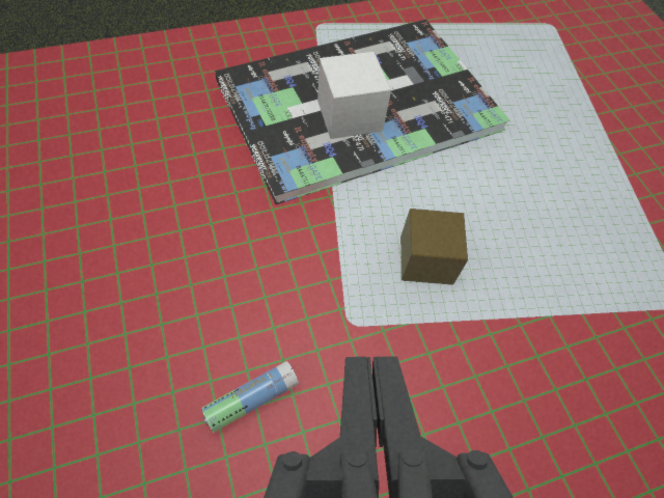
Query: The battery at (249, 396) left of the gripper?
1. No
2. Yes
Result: 2
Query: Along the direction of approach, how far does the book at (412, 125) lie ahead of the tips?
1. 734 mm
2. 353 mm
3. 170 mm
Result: 2
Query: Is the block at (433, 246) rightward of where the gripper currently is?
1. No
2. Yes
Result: 2
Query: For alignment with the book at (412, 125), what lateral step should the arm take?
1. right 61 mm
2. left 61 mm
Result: 1
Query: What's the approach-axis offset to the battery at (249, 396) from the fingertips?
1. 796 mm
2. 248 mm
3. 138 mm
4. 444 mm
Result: 3
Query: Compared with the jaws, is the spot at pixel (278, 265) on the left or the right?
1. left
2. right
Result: 1
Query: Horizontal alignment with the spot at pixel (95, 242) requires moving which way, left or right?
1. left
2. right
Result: 1
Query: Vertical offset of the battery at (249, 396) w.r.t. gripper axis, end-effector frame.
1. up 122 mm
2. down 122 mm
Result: 2
